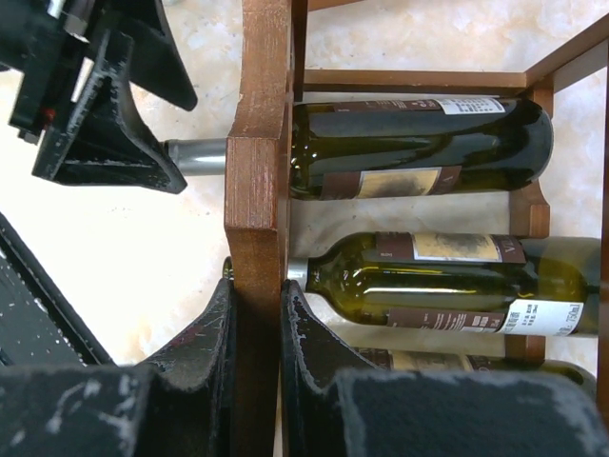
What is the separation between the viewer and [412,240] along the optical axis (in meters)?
0.314

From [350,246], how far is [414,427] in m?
0.284

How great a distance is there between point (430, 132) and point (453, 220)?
111mm

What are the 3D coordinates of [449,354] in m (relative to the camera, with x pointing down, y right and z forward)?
(0.101, 0.115, 0.337)

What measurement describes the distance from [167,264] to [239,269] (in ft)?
0.889

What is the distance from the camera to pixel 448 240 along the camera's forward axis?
31.1cm

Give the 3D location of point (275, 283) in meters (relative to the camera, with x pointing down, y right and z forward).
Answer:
(0.017, -0.009, 0.126)

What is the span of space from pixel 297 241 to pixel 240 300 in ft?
0.819

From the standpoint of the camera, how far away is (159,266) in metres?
0.372

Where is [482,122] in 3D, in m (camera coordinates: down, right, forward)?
(-0.076, 0.126, 0.302)

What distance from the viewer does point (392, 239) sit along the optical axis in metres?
0.316

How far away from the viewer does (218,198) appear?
1.226 feet

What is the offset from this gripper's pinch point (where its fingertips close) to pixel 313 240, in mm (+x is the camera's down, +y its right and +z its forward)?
(-11, 22, 227)

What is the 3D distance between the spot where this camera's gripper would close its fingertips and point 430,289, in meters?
0.182

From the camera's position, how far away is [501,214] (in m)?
0.381

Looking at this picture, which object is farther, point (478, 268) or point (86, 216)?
point (86, 216)

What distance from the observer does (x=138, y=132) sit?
20.3 centimetres

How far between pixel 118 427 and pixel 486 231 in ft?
1.286

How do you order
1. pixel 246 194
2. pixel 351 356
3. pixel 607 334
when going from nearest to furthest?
1. pixel 351 356
2. pixel 246 194
3. pixel 607 334

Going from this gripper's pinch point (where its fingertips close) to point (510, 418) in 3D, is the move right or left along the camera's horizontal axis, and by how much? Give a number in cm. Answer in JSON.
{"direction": "right", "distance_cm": 3.1}

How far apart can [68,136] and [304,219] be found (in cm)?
22.5

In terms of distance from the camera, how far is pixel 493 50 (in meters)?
0.382

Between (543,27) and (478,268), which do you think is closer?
(478,268)

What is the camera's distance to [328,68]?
14.84 inches

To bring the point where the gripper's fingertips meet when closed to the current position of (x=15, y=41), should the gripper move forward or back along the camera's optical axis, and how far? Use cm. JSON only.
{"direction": "forward", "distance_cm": 2.3}

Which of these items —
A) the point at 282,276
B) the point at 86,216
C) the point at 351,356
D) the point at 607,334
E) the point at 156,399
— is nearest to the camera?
the point at 156,399

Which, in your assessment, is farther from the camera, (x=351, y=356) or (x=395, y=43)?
(x=395, y=43)
